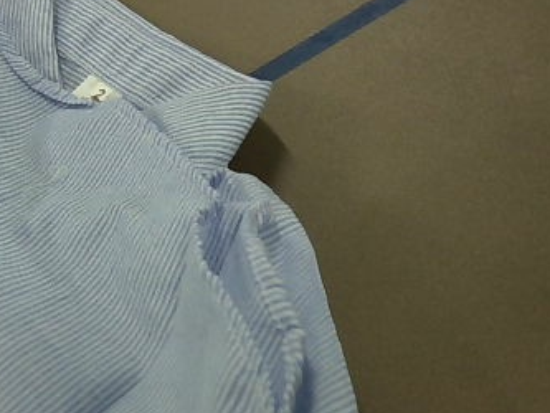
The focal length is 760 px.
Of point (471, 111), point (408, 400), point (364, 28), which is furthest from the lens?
point (364, 28)

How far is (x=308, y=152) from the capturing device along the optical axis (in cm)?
31.5

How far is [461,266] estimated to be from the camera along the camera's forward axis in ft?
0.92

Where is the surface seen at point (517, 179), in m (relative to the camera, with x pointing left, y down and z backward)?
(-0.090, -0.010, -0.288)

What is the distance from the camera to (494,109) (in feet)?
0.99

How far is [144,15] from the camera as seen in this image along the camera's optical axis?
36.7 cm

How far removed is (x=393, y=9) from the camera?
0.33m

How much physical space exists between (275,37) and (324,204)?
86mm

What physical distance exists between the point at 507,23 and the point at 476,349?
134 mm

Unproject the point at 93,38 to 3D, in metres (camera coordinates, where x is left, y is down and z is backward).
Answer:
(0.085, -0.079, -0.356)

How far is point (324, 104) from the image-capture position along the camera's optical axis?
321 mm

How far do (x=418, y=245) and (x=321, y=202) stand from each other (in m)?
0.04

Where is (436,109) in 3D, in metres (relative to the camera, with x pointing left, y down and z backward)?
(-0.064, -0.039, -0.307)

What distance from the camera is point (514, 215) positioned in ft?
0.93

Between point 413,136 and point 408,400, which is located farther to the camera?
point 413,136

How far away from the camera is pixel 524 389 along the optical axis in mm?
259

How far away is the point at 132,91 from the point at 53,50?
51 mm

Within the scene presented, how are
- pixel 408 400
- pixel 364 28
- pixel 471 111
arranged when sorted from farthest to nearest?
pixel 364 28
pixel 471 111
pixel 408 400

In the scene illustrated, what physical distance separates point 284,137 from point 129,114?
66mm

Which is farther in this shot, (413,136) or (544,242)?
(413,136)

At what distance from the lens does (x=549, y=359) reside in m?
0.26

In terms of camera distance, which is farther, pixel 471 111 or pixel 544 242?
pixel 471 111

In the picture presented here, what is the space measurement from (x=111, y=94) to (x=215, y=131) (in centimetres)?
5.6
